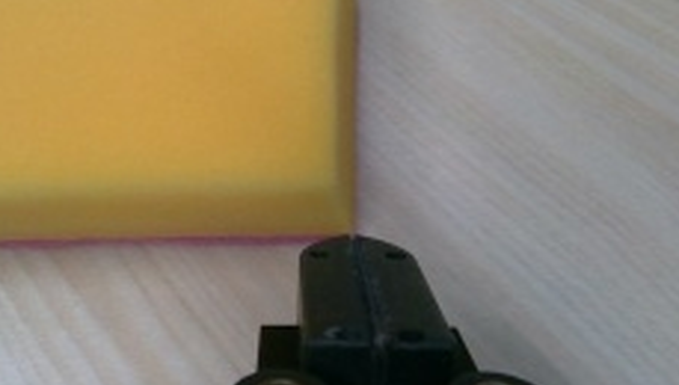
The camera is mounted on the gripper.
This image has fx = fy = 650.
> I want to know how far the spot at pixel (295, 72) is from the camera.
About 12.2 cm
> how far away is the spot at pixel (372, 90) from the camera in this shot
About 15.5 cm
> What distance separates the spot at pixel (99, 303) from the camera?
About 13.9 cm
> Now find how far the spot at pixel (99, 303) is from the spot at pixel (42, 324).
About 1.4 cm
